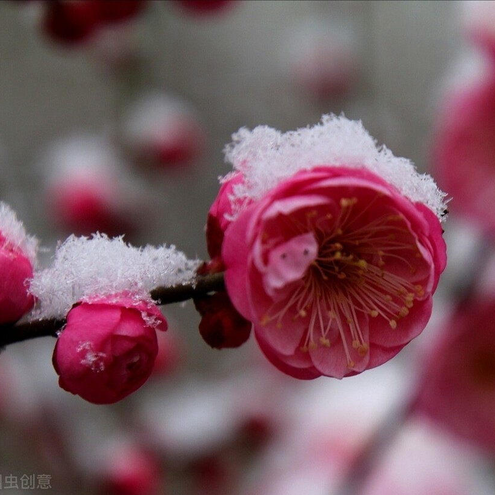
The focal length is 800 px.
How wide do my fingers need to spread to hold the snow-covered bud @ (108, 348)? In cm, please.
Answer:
1.1 cm
